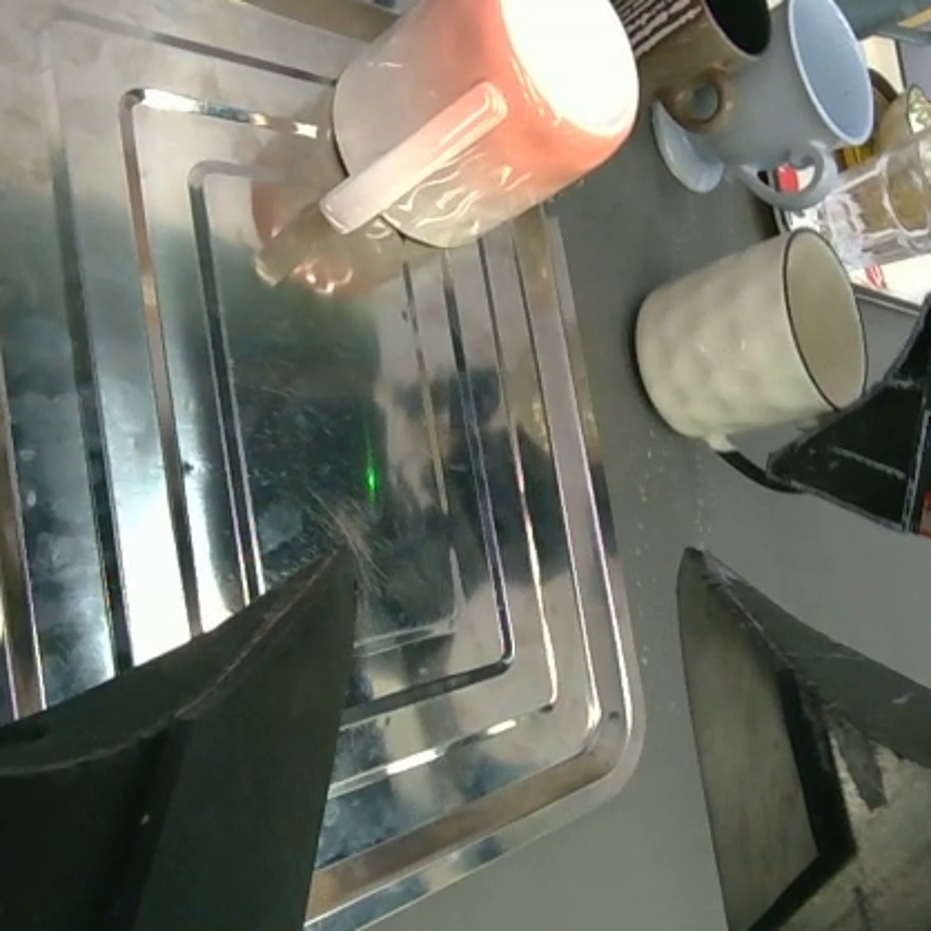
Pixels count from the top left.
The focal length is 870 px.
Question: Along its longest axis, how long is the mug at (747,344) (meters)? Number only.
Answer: 0.115

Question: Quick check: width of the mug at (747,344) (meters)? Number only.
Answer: 0.080

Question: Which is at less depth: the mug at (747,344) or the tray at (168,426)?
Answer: tray

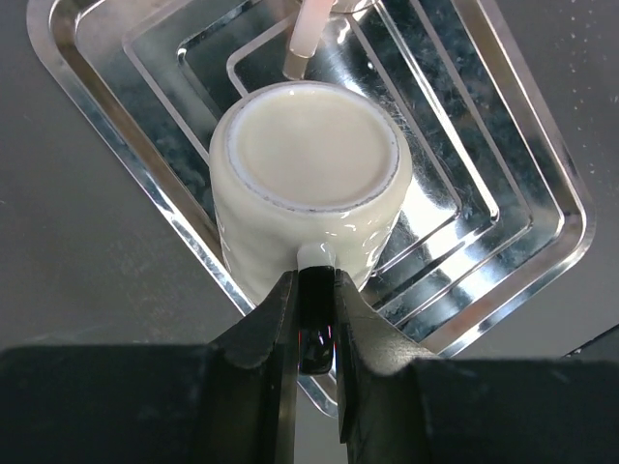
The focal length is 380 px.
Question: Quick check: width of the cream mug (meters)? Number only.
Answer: 0.075

